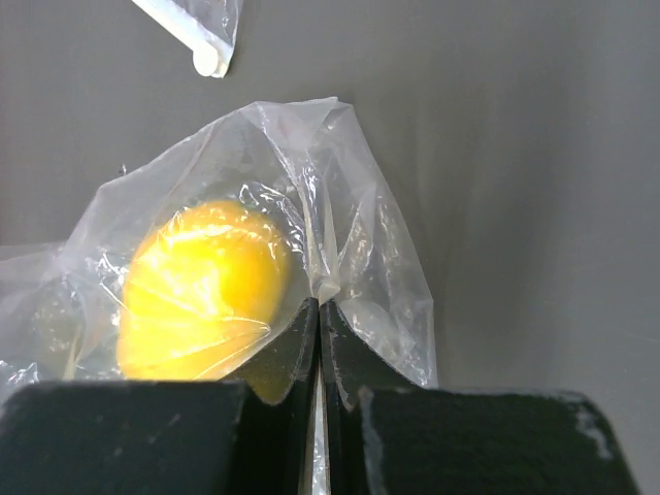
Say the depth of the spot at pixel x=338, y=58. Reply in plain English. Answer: 16.0 cm.
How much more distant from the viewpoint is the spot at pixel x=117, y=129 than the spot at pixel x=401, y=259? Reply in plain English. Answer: Something like 8.4 cm.
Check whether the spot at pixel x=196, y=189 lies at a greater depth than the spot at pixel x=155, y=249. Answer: yes
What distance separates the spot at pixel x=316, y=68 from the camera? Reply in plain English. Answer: It's 16.6 cm away.
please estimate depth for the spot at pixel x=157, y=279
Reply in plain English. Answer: Somewhere near 15.2 cm.
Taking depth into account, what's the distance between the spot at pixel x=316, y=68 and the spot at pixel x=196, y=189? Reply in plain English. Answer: ~7.9 cm
